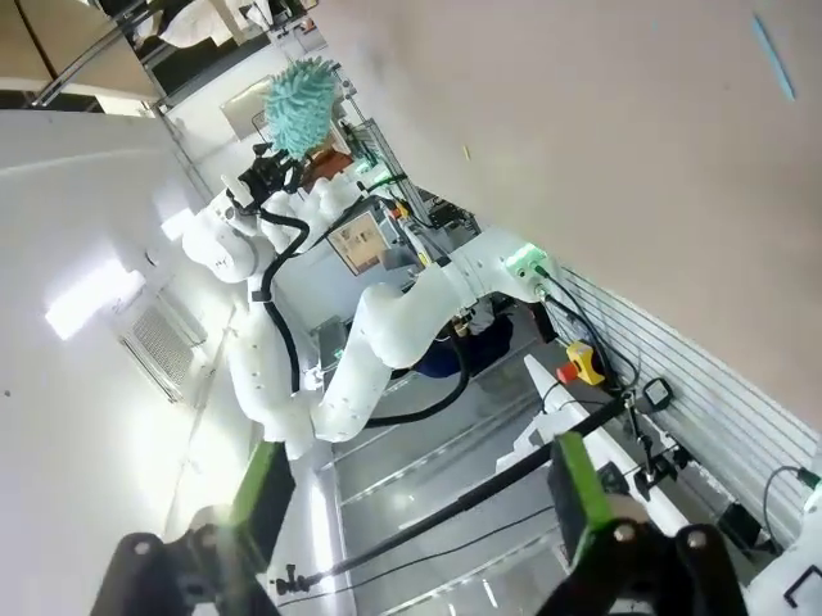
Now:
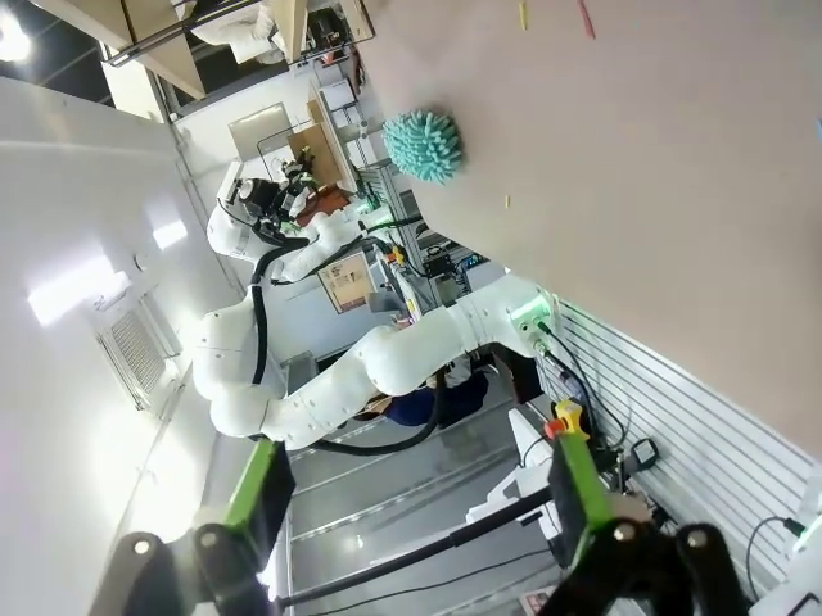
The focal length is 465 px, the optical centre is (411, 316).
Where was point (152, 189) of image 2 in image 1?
[153, 183]
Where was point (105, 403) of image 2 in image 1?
[138, 401]
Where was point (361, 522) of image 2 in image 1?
[408, 477]
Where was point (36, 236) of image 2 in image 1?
[43, 254]
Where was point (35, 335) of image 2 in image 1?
[55, 349]
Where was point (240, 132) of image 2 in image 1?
[233, 112]
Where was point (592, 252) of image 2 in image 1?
[550, 199]
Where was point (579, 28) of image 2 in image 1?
out of view
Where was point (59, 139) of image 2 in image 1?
[50, 155]
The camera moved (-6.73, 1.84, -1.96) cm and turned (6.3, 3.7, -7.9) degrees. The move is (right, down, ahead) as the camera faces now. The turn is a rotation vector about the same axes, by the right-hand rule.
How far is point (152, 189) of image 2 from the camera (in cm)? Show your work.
Match in image 1: (153, 183)
Lens distortion: too large to triangulate
Depth: about 349.2 cm
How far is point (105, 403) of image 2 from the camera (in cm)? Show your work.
Match in image 1: (138, 401)
Lens distortion: too large to triangulate
Depth: about 201.2 cm
